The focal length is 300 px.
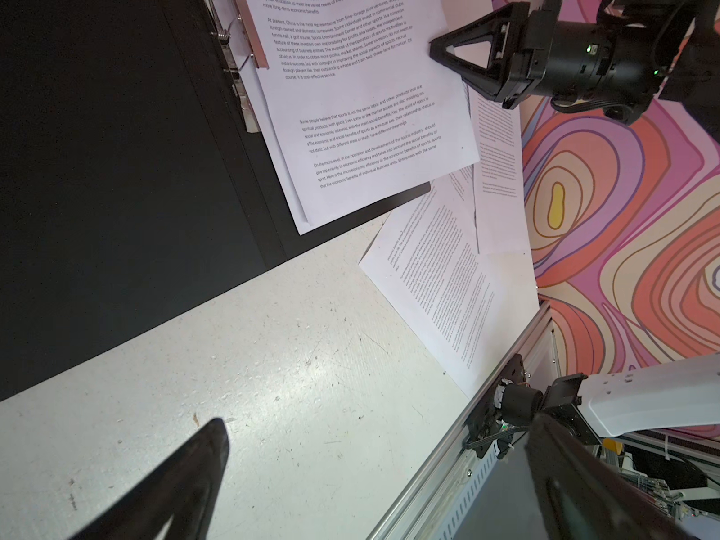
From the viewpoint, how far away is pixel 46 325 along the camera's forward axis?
181 millimetres

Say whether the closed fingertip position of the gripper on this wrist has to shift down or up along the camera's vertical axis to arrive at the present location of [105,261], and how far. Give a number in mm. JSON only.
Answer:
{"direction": "up", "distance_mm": 55}

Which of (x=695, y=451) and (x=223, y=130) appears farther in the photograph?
(x=695, y=451)

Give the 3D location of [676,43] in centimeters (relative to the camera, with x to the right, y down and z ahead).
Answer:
(27.9, -18.6, 24.7)

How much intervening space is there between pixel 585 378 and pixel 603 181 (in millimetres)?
376

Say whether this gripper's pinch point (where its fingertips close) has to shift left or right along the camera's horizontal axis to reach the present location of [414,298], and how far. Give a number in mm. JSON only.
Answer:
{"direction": "right", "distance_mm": 68}

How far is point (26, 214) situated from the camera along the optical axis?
0.579 ft

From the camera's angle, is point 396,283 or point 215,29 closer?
point 215,29

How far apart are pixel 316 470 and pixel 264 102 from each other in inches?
12.56

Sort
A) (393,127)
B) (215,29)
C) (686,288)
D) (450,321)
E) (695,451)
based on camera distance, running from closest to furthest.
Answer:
(215,29) < (393,127) < (450,321) < (686,288) < (695,451)

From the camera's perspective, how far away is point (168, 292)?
218mm

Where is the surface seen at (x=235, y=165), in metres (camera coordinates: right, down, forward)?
(-0.100, -0.079, 0.248)

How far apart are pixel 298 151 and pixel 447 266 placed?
0.850 ft

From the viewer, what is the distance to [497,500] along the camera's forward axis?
51.2cm

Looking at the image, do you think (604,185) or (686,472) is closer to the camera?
(604,185)

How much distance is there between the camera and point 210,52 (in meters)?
0.238

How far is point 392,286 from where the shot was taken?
365 mm

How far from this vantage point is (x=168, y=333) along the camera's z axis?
22.1cm

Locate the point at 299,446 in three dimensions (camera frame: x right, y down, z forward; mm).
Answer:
(-55, 151, 283)

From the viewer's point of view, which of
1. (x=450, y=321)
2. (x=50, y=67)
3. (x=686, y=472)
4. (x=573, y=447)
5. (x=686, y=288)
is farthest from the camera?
(x=686, y=472)

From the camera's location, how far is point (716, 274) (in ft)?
1.593

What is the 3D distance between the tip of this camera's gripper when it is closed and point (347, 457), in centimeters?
26.0

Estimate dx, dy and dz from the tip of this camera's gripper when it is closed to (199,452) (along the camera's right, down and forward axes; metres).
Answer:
(-0.047, -0.004, -0.012)

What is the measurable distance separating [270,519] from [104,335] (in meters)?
0.194

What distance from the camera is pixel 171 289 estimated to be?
0.718 feet

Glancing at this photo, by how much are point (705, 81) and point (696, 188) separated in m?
0.382

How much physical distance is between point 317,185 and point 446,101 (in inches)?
7.67
